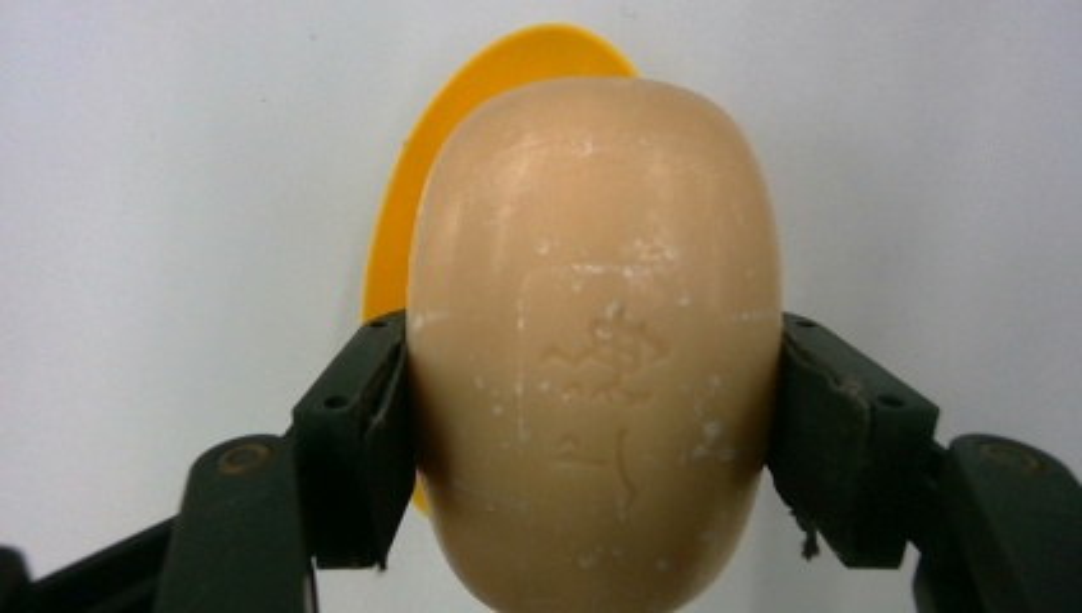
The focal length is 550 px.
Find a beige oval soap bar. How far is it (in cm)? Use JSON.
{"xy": [595, 328], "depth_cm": 7.1}
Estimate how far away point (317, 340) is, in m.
0.205
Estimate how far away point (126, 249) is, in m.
0.218
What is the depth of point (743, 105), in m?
0.181
